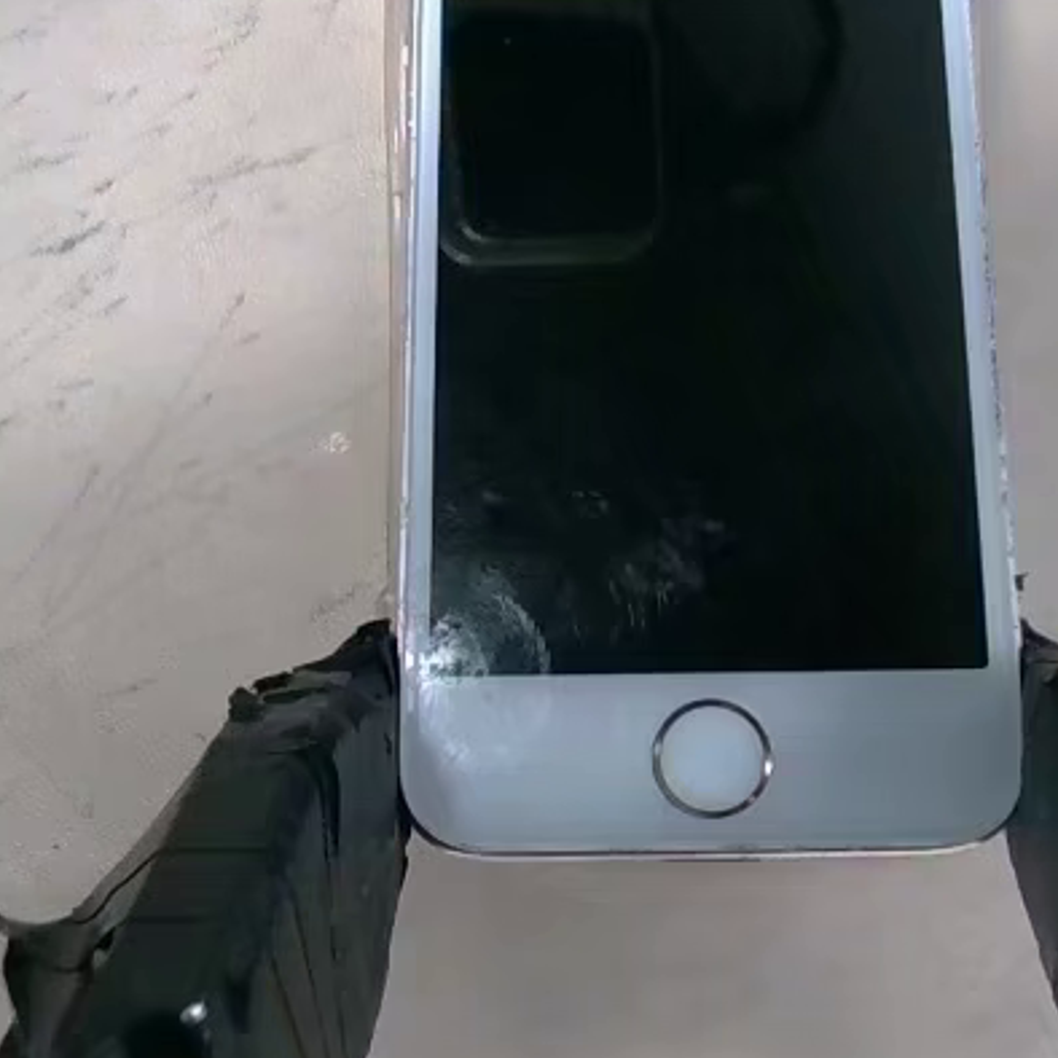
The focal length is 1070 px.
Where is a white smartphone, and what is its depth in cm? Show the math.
Position in the image: (707, 578)
Endpoints: (405, 408), (998, 404)
Apparent span = √((998 - 405)² + (408 - 404)²) = 593 px
Physical span ≈ 5.4 cm
Distance = focal length × physical span / apparent span = 1070 × 5.4 / 593 = 9.7 cm
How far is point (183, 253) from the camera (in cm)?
11.3
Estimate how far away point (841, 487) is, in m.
0.095
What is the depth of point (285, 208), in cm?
11.3
